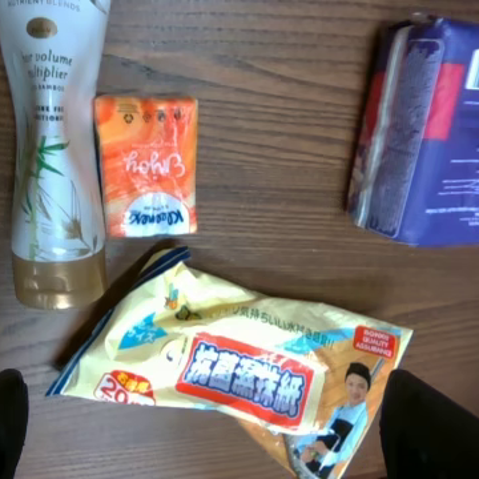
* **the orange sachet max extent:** 7.2 centimetres.
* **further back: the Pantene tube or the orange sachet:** The orange sachet.
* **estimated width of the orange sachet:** 4.8 centimetres.
